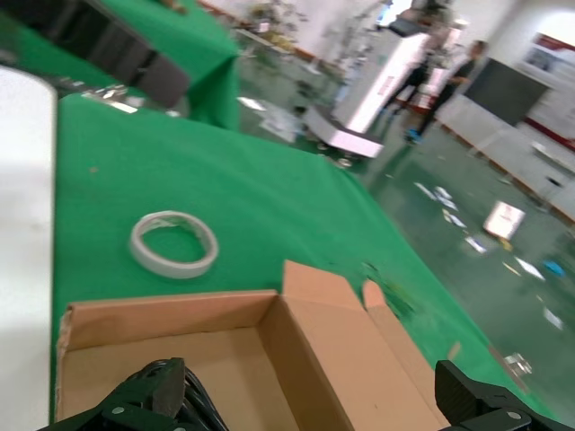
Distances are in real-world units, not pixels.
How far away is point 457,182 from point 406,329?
4.740 m

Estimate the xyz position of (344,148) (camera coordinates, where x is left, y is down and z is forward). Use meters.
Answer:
(-0.517, -0.650, 3.305)

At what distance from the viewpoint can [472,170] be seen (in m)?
5.665

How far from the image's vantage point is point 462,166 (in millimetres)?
5601

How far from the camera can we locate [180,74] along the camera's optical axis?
237 mm

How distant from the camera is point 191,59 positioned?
3.830 ft

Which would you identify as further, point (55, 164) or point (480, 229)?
point (480, 229)

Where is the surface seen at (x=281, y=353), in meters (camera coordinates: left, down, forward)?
(0.007, 0.128, 0.332)

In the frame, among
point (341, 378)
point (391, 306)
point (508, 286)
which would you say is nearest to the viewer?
point (341, 378)

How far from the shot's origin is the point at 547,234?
15.692 feet

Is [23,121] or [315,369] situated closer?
[315,369]

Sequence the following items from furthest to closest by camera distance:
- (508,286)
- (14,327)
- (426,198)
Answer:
(426,198) > (508,286) > (14,327)

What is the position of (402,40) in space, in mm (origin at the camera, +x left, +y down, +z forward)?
(-878, -1381, 2723)

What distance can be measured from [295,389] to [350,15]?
19.880ft

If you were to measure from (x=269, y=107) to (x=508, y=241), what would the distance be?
9.591 ft

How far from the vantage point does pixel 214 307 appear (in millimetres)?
310

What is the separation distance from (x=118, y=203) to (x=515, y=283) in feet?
11.023

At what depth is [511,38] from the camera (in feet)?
18.421

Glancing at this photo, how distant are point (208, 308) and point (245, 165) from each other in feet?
1.194

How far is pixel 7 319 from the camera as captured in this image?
0.835ft

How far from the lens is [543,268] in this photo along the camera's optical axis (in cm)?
362.3

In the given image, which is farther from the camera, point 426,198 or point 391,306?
point 426,198

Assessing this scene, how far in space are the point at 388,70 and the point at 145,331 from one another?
304.9 cm
